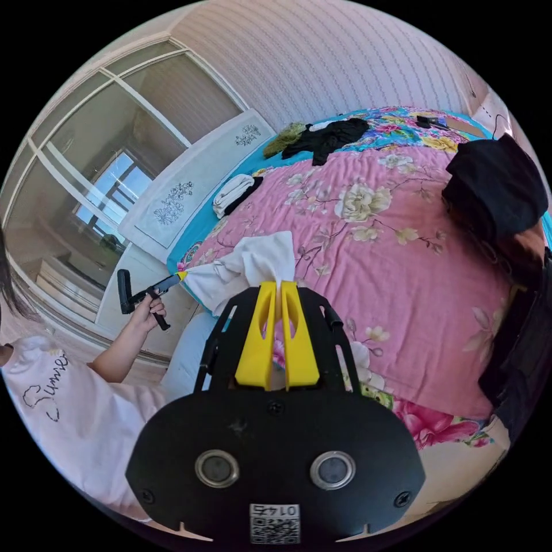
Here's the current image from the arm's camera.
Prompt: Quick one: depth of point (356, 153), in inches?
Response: 18.8 inches

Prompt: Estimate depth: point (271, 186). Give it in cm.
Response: 66.7 centimeters

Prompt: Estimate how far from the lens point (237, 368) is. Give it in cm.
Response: 6.2 centimeters

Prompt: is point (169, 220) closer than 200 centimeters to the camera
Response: yes

